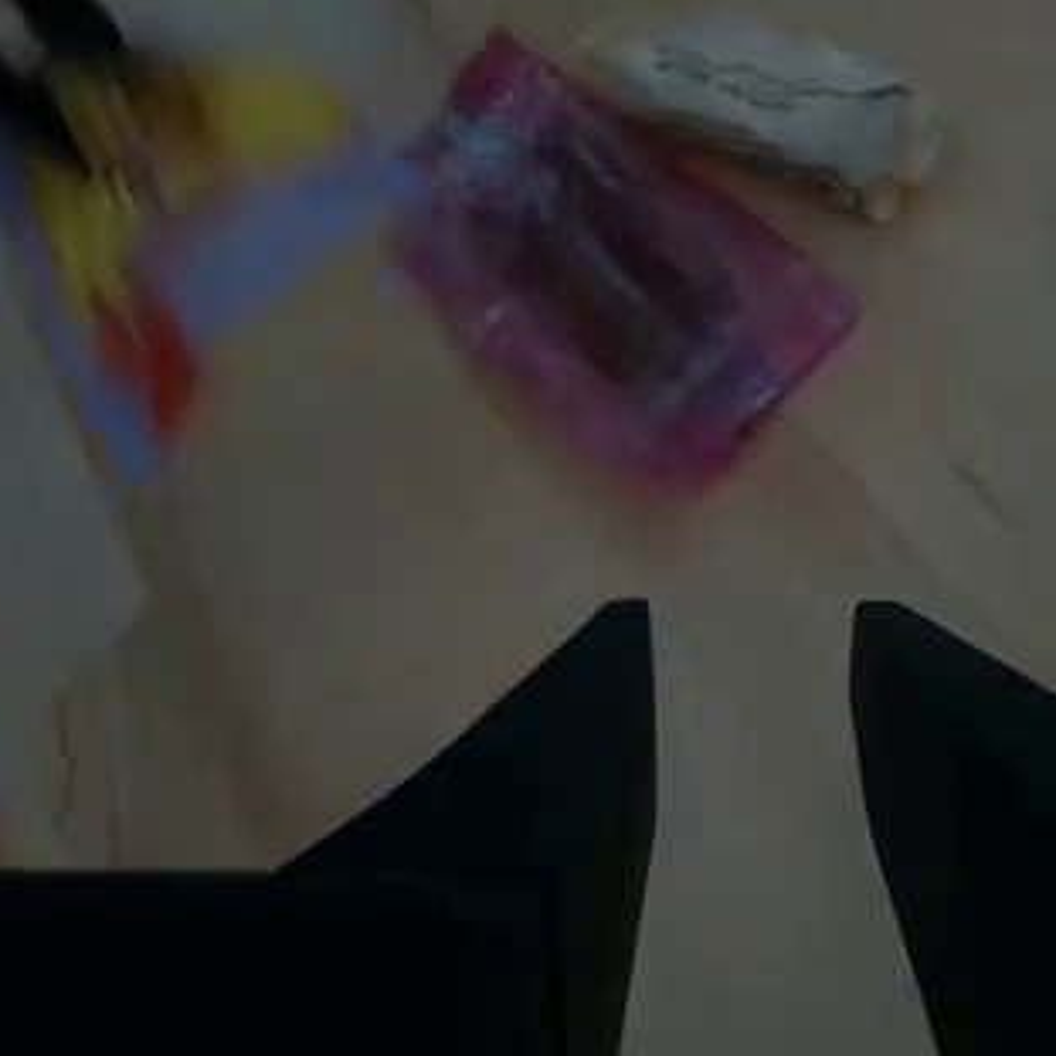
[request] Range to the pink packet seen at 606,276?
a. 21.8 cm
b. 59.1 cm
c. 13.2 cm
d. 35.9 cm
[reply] a
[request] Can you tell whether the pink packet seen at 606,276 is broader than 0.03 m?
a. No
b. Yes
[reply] b
